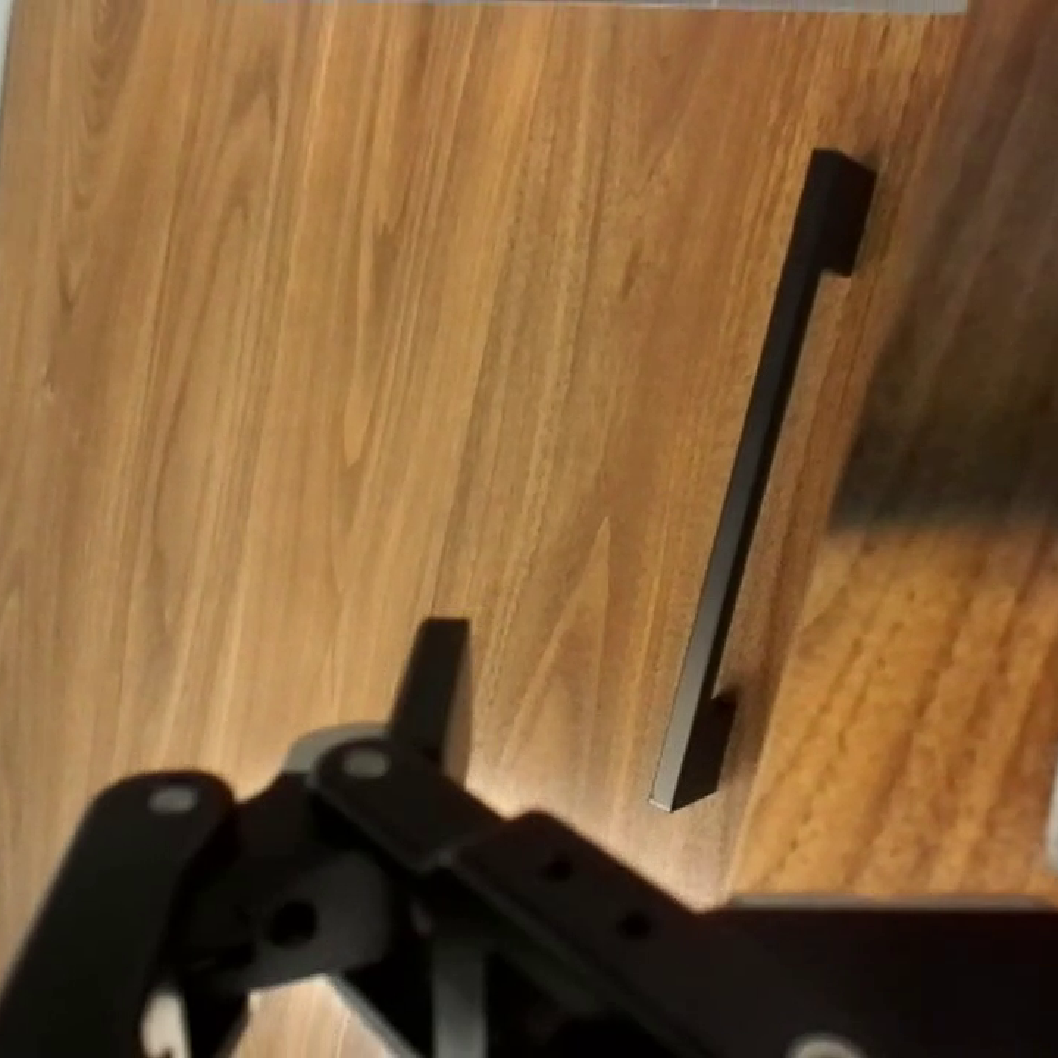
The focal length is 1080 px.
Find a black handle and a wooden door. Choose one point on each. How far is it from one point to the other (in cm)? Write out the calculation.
Black handle: pixel (747, 484), depth ~ 34.4 cm
Wooden door: pixel (266, 369), depth ~ 51.6 cm
Offset in the image plane ~ 20.9 cm
Depth offset = 51.6 - 34.4 = 17.2 cm
Total distance = sqrt(offset in the image plane**2 + depth offset**2) = sqrt(20.9**2 + 17.2**2) = 27.1 cm
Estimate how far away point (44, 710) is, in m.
0.632
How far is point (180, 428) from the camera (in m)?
0.554
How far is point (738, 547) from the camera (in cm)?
34.8
